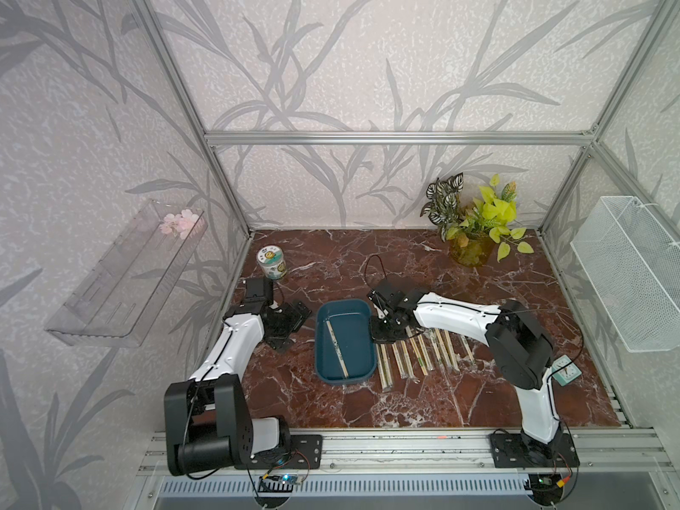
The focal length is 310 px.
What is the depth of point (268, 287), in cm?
73.5
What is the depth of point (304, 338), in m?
0.943
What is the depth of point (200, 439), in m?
0.423
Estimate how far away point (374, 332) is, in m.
0.806
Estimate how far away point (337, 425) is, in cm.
79.2
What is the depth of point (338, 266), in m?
1.122
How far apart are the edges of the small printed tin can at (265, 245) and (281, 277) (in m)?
0.122
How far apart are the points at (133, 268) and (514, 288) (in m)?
1.076
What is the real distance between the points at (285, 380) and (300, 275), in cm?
35.7
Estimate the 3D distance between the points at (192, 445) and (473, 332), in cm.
45.6
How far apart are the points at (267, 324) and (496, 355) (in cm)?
45.3
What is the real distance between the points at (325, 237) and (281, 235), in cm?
17.7
